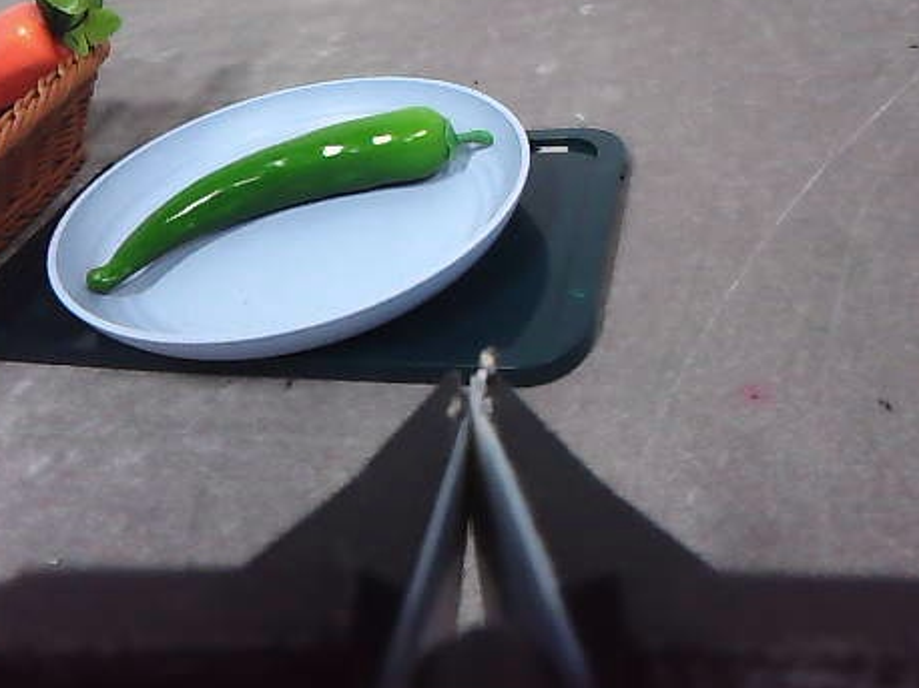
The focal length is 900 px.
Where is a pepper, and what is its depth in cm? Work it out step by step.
Position in the image: (285, 187)
Endpoints: (123, 241), (450, 126)
Apparent span = sqrt((450 - 123)^2 + (241 - 126)^2) = 347 px
Real span: about 14.4 cm
Distance = focal length * real span / apparent span = 900 * 14.4 / 347 = 37.3 cm
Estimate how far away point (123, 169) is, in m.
0.41
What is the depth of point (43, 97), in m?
0.42
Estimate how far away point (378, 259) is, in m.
0.36
